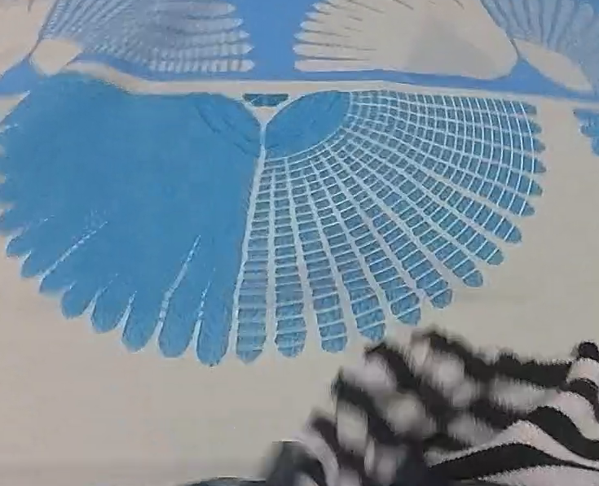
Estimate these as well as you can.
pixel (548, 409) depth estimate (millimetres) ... 177
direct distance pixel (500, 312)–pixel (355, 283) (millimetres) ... 55
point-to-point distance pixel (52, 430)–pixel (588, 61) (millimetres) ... 338
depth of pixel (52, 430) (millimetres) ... 181
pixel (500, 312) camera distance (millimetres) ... 213
